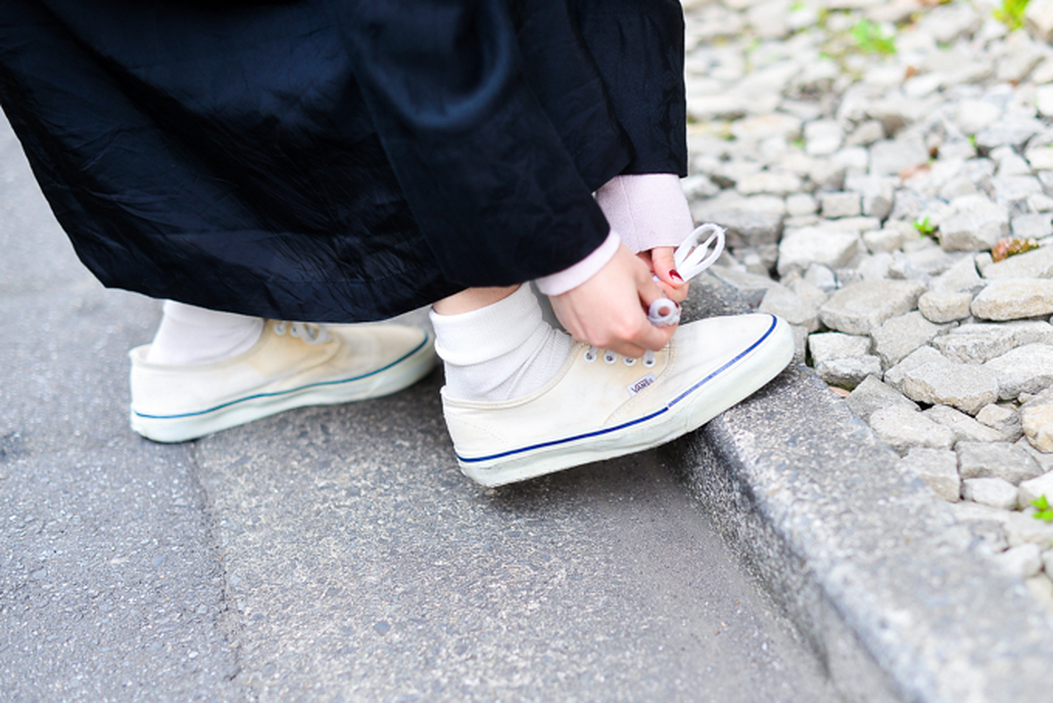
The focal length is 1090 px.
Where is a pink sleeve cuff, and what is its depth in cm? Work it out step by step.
Pixel: (646, 209)
Endpoints: (596, 191), (694, 226)
Span in pixels = √((694 - 596)² + (226 - 191)²) = 104 px
Physical span ≈ 7.7 cm
Distance = focal length × physical span / span in pixels = 1090 × 7.7 / 104 = 80.7 cm
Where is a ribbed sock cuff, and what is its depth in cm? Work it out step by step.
Pixel: (487, 329)
Endpoints: (435, 349), (539, 308)
Span in pixels = √((539 - 435)² + (349 - 308)²) = 112 px
Physical span ≈ 8.0 cm
Distance = focal length × physical span / span in pixels = 1090 × 8.0 / 112 = 77.9 cm
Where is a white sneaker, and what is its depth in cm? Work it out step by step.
Pixel: (620, 401)
Endpoints: (459, 454), (790, 342)
Span in pixels = √((790 - 459)² + (454 - 342)²) = 349 px
Physical span ≈ 25.9 cm
Distance = focal length × physical span / span in pixels = 1090 × 25.9 / 349 = 80.9 cm
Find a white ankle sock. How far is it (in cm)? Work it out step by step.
Pixel: (499, 349)
Endpoints: (440, 356), (570, 339)
Span in pixels = √((570 - 440)² + (356 - 339)²) = 131 px
Physical span ≈ 9.6 cm
Distance = focal length × physical span / span in pixels = 1090 × 9.6 / 131 = 79.9 cm
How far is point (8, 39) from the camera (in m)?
0.738
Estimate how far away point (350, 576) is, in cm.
80.2
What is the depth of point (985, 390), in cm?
81.8
